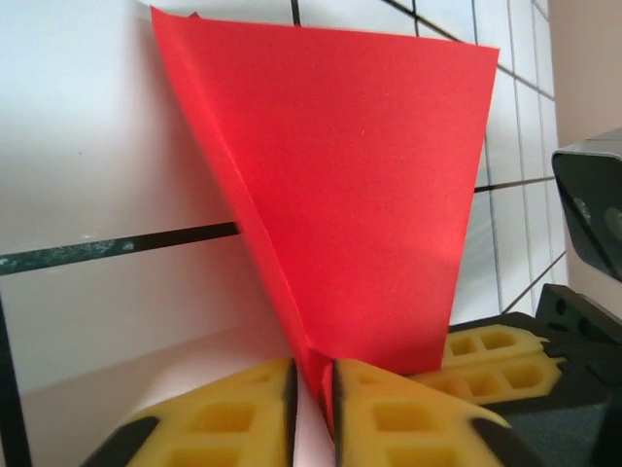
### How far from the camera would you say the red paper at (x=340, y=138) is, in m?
0.107 meters from the camera.

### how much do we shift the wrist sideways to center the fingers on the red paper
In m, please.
Estimate: 0.007 meters right.

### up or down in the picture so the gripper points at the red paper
Shift up, then it points at the red paper.

